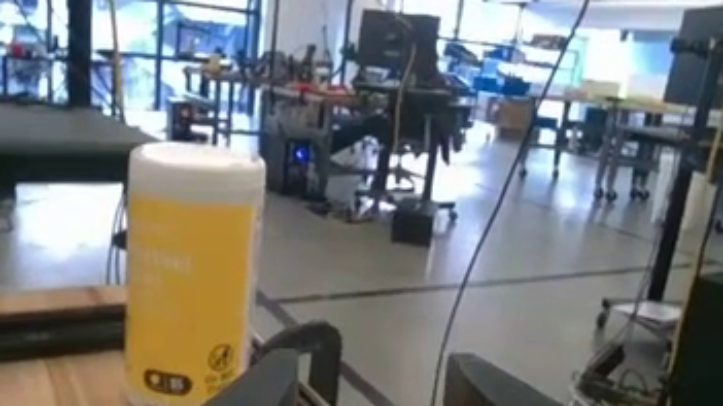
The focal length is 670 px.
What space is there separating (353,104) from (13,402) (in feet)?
13.657

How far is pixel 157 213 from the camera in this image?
0.489 m

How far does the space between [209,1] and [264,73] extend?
0.711m

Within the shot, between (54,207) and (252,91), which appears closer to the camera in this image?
(54,207)

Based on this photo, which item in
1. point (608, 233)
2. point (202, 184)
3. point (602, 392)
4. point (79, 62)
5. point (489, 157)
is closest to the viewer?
point (202, 184)

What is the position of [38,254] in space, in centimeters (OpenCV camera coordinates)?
(-160.1, 25.4, 320.1)

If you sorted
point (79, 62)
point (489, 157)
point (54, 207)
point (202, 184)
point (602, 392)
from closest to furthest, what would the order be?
point (202, 184) < point (79, 62) < point (602, 392) < point (54, 207) < point (489, 157)

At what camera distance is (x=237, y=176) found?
1.651 feet

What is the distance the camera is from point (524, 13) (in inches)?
220.27

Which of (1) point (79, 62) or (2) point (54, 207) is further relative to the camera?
(2) point (54, 207)

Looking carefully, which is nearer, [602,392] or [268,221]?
[602,392]

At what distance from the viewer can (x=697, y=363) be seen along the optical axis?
87.19 inches

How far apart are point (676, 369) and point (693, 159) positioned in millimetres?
944

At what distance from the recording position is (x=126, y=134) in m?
1.040

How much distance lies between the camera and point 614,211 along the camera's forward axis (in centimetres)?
564.6

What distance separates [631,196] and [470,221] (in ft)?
6.882

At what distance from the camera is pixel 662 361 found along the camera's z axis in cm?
277.3

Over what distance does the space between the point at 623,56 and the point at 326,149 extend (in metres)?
2.476

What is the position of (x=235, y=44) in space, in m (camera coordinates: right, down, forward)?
(-0.981, -1.219, 5.246)

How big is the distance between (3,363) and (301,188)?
4507 millimetres

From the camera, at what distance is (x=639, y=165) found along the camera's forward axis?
6139 mm

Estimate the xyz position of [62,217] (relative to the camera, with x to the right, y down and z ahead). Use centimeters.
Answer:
(-179.0, 8.6, 390.3)

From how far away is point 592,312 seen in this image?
11.514 feet
